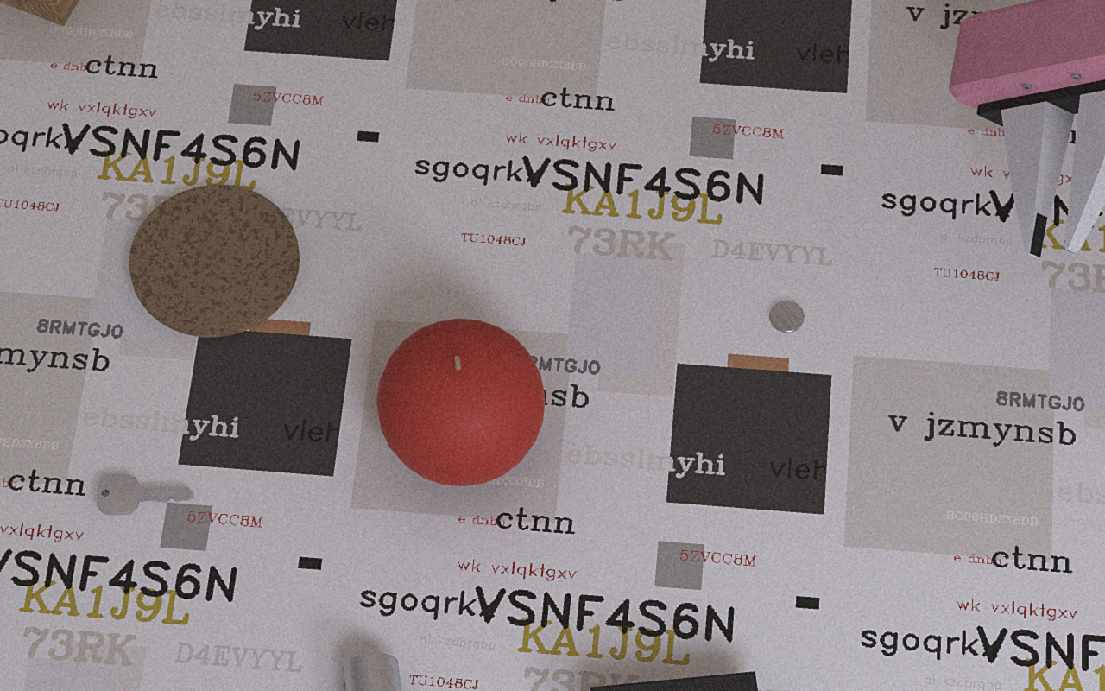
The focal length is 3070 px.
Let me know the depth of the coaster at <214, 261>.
1.60 m
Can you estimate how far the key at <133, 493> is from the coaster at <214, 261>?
0.14 m
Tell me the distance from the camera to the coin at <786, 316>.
1.58 m
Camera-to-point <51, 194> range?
1.62 m
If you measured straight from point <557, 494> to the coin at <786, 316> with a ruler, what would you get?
0.15 m
